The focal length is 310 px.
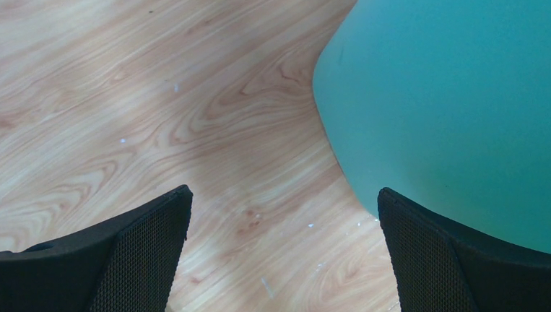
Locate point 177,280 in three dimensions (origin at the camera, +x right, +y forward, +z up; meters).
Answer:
(-0.088, 0.282, -0.112)

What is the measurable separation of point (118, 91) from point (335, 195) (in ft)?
0.70

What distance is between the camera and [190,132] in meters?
0.28

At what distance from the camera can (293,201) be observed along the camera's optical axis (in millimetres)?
290

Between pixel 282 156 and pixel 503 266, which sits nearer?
pixel 503 266

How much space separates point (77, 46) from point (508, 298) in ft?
1.04

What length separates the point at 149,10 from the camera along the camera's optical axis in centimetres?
26.7

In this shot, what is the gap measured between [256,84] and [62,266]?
23.4 cm

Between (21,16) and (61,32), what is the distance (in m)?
0.03

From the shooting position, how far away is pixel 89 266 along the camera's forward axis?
0.07 meters

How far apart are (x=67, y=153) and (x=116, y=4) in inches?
5.21

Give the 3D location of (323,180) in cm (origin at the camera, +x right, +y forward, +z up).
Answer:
(4.6, 29.3, -2.3)

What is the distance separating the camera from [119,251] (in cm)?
8.8

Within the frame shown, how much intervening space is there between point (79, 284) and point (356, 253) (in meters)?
0.27

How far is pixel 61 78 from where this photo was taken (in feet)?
0.86

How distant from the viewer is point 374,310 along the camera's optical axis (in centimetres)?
30.5

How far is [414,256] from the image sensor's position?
0.352ft

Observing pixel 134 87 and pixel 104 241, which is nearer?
pixel 104 241

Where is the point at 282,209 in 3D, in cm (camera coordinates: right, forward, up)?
(0.7, 29.0, -4.9)

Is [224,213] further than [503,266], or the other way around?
[224,213]

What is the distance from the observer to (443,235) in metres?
0.09
